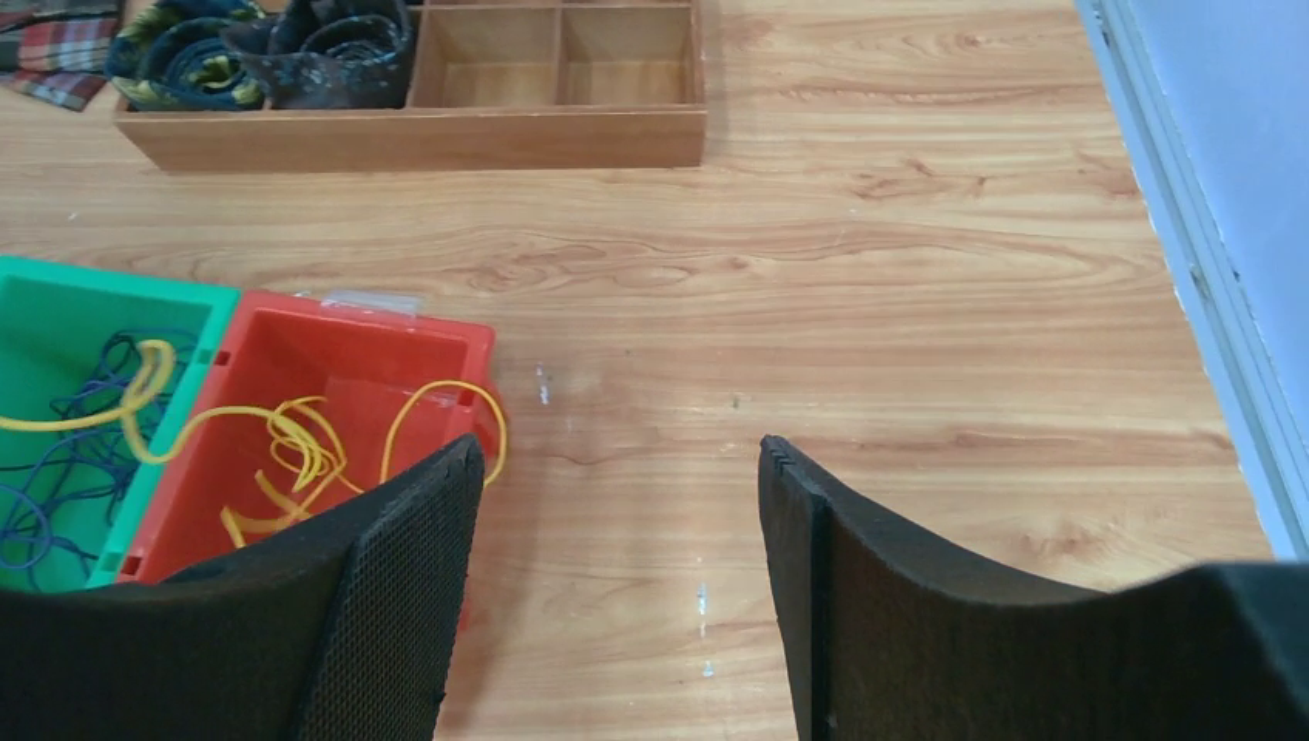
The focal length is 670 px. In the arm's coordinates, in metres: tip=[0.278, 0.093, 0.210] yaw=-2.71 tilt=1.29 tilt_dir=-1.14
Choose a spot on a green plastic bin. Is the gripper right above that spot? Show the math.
Green plastic bin: at (70, 304)
Where the gripper would land: (640, 571)
Gap right in the image ≈ -0.274 m
Gap up in the image ≈ 0.114 m
Image right, in the arm's axes = (cos(yaw), sin(yaw)) = (cos(-2.71), sin(-2.71)) = (-0.908, -0.418)
Image up, in the arm's axes = (-sin(yaw), cos(yaw)) = (0.418, -0.908)
Move = gap right · image right + gap up · image up = -0.274 · (-0.908, -0.418) + 0.114 · (0.418, -0.908) = (0.296, 0.011) m
Goal = tip + move = (0.278, 0.093) + (0.296, 0.011) = (0.574, 0.104) m
Length of the move = √(0.296² + 0.011²) = 0.296 m
Lined up (within 0.02 m)? 0.296 ≥ 0.02, so no
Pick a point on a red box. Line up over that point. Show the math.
Red box: at (301, 348)
Where the gripper would land: (640, 571)
Gap right in the image ≈ -0.167 m
Gap up in the image ≈ 0.100 m
Image right, in the arm's axes = (cos(yaw), sin(yaw)) = (cos(-2.71), sin(-2.71)) = (-0.908, -0.418)
Image up, in the arm's axes = (-sin(yaw), cos(yaw)) = (0.418, -0.908)
Move = gap right · image right + gap up · image up = -0.167 · (-0.908, -0.418) + 0.100 · (0.418, -0.908) = (0.193, -0.021) m
Goal = tip + move = (0.278, 0.093) + (0.193, -0.021) = (0.471, 0.072) m
Length of the move = √(0.193² + (-0.021)²) = 0.194 m
Lined up before moving (within 0.02 m)? 0.194 ≥ 0.02, so no
